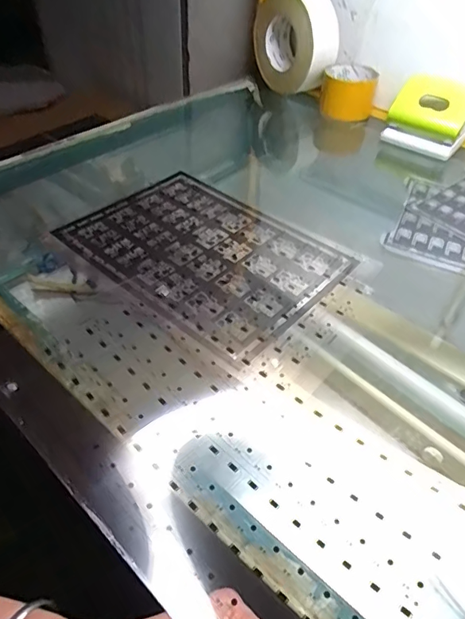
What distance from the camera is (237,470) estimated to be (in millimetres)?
284

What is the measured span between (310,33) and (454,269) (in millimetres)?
439

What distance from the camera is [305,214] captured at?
37.28 inches

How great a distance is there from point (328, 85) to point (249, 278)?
1.400ft

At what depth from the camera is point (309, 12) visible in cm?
65.8

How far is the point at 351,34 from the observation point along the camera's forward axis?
0.685m

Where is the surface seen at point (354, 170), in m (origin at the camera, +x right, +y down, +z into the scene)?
(0.218, -0.248, 0.810)

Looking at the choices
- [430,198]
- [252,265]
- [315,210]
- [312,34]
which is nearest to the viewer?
[252,265]

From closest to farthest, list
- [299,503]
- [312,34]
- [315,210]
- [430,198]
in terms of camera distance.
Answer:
[299,503], [430,198], [312,34], [315,210]

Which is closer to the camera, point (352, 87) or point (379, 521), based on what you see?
point (379, 521)

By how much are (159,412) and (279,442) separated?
8.3 cm

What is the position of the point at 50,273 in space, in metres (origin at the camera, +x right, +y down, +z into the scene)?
(-0.267, -0.054, 0.666)

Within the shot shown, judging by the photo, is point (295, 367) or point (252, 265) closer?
point (295, 367)

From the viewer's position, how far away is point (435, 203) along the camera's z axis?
1.715 feet

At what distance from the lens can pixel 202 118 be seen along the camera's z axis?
30.41 inches

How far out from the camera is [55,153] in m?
0.578

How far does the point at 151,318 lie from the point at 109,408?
0.089 metres

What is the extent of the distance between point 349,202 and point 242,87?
11.42 inches

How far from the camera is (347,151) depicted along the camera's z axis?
2.569 ft

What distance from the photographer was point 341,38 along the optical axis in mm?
686

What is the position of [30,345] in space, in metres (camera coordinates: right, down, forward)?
(-0.156, 0.028, 0.351)

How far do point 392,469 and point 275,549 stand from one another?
8.9 cm

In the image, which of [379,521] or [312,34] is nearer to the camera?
[379,521]
